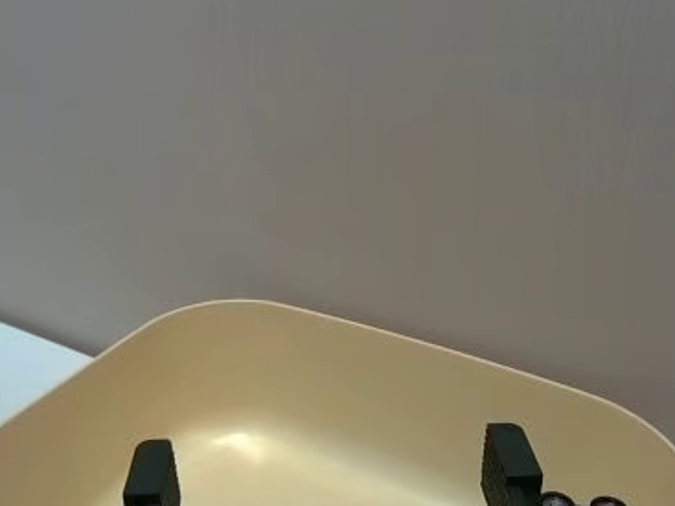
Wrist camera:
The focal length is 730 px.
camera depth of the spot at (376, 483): 34.8 centimeters
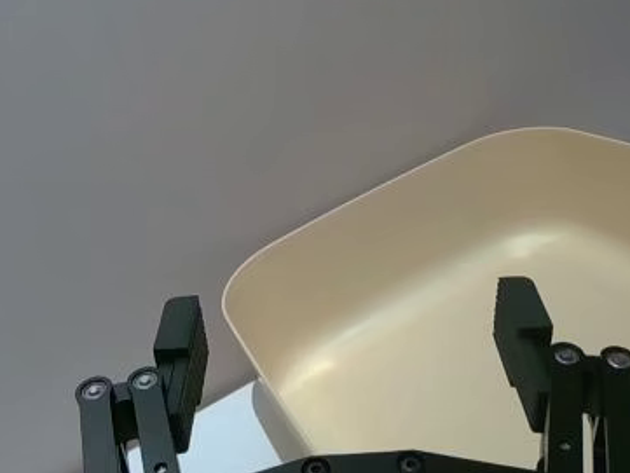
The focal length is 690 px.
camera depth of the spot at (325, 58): 39.3 centimeters
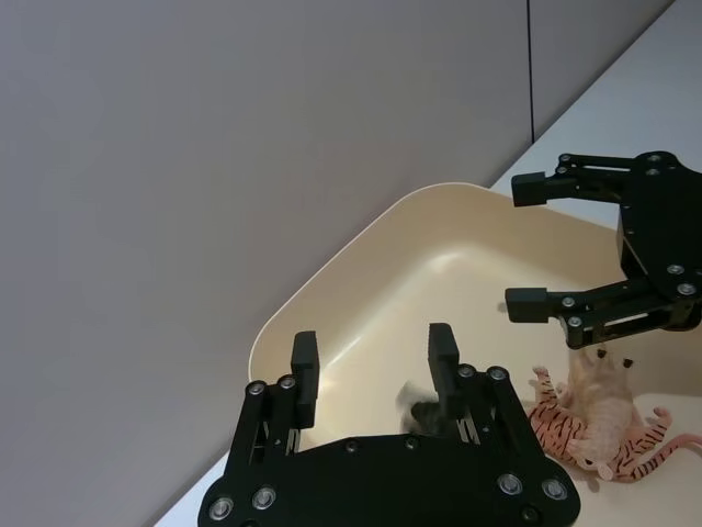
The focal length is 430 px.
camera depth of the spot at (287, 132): 28.8 centimeters
